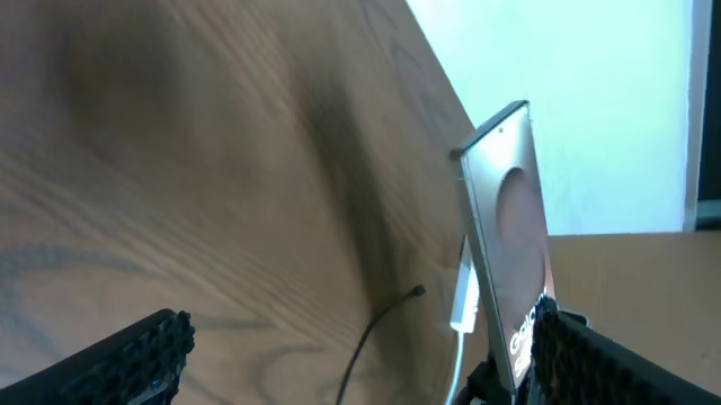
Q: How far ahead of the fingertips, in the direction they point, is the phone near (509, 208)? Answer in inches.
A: approximately 4.4 in
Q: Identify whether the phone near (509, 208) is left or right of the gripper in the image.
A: right
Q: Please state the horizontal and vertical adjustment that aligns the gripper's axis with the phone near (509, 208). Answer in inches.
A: right: 3.3 in, then down: 0.8 in
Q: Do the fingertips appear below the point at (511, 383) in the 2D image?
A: no
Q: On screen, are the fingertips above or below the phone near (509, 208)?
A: below
